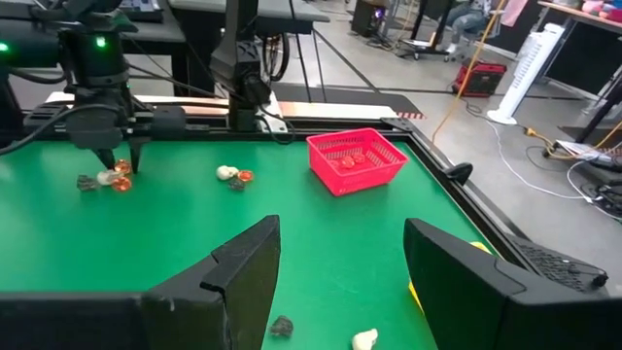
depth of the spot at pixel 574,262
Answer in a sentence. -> Judging by eye, the spot at pixel 574,262 is 91.4 centimeters from the camera.
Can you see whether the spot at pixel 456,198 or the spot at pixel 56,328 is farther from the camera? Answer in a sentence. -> Between the spot at pixel 456,198 and the spot at pixel 56,328, the greater distance from the camera belongs to the spot at pixel 456,198.
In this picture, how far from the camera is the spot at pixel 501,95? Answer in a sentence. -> Judging by eye, the spot at pixel 501,95 is 386.8 centimeters from the camera.
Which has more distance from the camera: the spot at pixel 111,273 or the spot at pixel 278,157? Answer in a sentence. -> Of the spot at pixel 278,157 and the spot at pixel 111,273, the camera is farther from the spot at pixel 278,157.
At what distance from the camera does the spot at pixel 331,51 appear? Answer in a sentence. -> The camera is separated from the spot at pixel 331,51 by 404.4 centimeters.
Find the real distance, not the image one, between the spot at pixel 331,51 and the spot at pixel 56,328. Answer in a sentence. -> The 3D distance between the spot at pixel 331,51 and the spot at pixel 56,328 comes to 433.0 centimeters.
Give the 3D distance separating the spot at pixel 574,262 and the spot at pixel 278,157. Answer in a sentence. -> The spot at pixel 574,262 and the spot at pixel 278,157 sit about 93.4 centimeters from each other.
